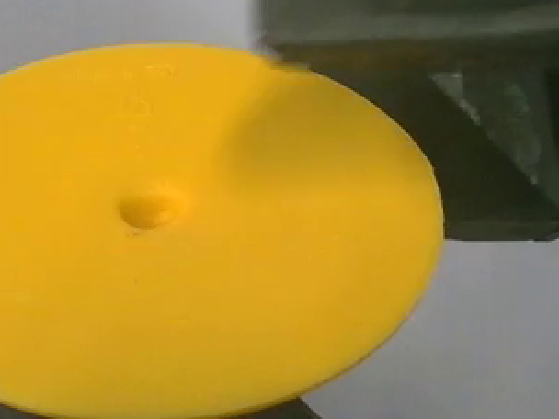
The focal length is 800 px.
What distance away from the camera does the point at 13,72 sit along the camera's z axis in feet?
0.377

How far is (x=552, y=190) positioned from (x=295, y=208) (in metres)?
0.088

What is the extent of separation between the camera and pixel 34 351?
82mm

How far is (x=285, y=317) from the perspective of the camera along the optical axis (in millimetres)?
87

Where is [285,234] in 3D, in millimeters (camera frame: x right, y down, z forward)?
(1, 3, 97)

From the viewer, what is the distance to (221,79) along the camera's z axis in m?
0.116

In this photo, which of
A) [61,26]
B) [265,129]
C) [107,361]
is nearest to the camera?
[107,361]

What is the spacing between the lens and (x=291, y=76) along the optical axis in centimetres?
11.8

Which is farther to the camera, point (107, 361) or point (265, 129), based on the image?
point (265, 129)

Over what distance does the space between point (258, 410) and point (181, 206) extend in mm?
28

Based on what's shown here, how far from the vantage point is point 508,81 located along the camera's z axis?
17.0 centimetres

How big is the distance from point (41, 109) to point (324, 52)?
0.142 ft

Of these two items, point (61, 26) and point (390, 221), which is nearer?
point (390, 221)

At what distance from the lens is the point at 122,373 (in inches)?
3.20

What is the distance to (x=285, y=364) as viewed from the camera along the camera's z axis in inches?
3.24

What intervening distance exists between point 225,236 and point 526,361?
0.624m

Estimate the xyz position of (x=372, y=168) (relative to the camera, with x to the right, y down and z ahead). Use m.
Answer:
(0.012, -0.005, 0.106)

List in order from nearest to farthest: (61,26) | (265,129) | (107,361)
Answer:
1. (107,361)
2. (265,129)
3. (61,26)

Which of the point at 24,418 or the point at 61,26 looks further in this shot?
the point at 61,26

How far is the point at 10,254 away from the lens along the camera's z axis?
9.1 cm

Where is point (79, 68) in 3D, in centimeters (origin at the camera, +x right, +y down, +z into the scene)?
(-3.0, -2.1, 11.7)

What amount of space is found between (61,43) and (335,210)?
0.604 m

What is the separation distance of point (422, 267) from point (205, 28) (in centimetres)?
54.6
